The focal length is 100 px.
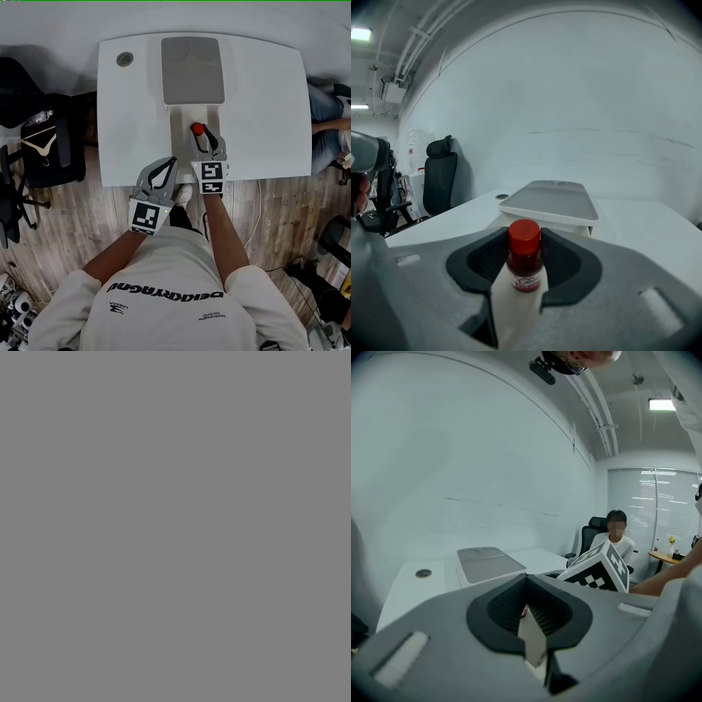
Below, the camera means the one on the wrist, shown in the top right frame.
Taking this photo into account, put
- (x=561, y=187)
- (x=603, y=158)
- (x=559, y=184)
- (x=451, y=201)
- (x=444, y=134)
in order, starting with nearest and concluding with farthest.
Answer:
(x=561, y=187) → (x=559, y=184) → (x=603, y=158) → (x=444, y=134) → (x=451, y=201)

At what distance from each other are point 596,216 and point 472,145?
774 mm

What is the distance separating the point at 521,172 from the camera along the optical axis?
56.5cm

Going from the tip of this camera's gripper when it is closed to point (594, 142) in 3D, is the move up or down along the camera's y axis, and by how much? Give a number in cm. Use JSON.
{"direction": "up", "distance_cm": 20.1}

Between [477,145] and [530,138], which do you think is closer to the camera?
[530,138]

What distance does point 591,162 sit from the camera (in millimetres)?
426

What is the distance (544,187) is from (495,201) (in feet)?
0.747

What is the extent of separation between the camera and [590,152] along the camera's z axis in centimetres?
42.1

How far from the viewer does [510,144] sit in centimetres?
55.8

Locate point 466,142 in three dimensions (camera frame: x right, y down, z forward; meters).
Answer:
(-0.448, -0.244, 0.691)

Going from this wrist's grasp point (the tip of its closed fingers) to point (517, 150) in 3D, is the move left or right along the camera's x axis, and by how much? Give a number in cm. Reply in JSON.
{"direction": "left", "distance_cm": 4.1}

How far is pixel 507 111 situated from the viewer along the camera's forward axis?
531 mm

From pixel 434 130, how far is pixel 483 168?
919 millimetres

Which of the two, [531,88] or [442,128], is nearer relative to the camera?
[531,88]

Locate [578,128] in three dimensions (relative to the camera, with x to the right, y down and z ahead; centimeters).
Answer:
(23.6, -21.4, 42.1)

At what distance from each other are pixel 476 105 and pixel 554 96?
1.766 ft

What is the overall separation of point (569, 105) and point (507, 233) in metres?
0.550

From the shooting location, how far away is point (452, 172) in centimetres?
64.4

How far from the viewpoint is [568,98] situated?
0.409m

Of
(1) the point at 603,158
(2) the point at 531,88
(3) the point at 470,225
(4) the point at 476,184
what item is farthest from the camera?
(4) the point at 476,184

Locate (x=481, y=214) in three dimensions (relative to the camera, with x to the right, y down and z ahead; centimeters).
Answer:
(-15.7, 13.6, 33.3)

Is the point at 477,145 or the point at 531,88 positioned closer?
the point at 531,88

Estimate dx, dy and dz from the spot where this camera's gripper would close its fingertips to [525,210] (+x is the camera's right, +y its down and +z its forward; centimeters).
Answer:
(0.8, 1.6, 9.3)

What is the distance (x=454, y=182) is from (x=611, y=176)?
112.8 cm

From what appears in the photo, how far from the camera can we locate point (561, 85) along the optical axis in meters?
0.403

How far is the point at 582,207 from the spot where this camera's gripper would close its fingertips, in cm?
16.4

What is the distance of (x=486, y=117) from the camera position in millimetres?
590
